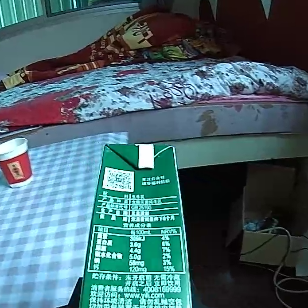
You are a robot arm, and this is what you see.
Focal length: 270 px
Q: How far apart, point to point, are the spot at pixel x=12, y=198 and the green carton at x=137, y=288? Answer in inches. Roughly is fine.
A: 17 inches.
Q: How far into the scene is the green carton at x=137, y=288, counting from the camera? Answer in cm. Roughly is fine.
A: 8 centimeters.
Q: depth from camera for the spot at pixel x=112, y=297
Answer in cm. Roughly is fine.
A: 8 centimeters.
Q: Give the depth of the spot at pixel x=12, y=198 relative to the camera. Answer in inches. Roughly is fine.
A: 17 inches.
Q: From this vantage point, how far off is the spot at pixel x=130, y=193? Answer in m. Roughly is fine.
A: 0.12 meters.
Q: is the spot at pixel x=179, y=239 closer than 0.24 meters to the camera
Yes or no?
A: Yes.
